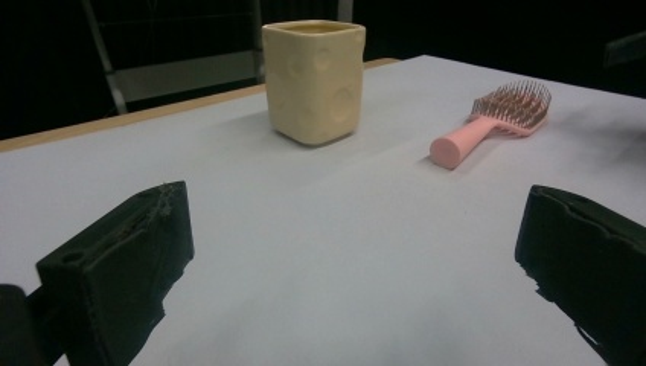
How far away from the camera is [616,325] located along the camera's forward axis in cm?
6.6

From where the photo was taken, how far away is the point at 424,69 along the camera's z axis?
0.62 meters

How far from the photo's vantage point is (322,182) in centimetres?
29.0

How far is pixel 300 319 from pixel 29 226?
21.3 centimetres

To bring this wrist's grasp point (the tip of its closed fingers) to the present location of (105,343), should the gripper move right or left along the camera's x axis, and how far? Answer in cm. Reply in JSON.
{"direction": "left", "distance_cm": 4.7}

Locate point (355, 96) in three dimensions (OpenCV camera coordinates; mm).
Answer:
(34, -90, 343)

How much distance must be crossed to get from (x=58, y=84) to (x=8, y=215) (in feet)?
5.00

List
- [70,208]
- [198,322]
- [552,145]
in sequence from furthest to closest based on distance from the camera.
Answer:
[552,145] → [70,208] → [198,322]

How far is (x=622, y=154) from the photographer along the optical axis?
0.34 metres

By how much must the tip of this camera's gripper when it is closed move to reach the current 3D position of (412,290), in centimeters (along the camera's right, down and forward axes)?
(4.3, 5.5, 8.0)

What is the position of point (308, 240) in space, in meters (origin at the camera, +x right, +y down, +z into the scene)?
(-0.010, 0.039, 0.229)

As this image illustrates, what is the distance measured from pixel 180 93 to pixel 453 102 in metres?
1.58

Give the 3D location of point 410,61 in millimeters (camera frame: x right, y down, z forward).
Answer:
(177, -246, 668)

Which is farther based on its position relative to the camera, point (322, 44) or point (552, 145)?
point (552, 145)

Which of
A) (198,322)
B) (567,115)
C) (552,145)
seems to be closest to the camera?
(198,322)

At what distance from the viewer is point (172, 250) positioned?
2.95 inches

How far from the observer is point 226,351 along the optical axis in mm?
162

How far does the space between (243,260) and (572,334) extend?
7.40 inches

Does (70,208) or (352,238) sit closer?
(352,238)

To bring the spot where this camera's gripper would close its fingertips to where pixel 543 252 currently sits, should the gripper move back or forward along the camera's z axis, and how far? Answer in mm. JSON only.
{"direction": "back", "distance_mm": 31}

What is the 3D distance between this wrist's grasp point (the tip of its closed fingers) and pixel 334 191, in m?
0.17

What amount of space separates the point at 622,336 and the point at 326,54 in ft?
0.91

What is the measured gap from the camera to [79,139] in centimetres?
35.8

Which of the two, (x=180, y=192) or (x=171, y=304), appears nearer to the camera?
(x=180, y=192)

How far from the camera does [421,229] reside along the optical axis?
23.9cm

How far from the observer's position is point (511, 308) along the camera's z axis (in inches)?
7.23

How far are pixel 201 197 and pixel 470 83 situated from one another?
0.47 m
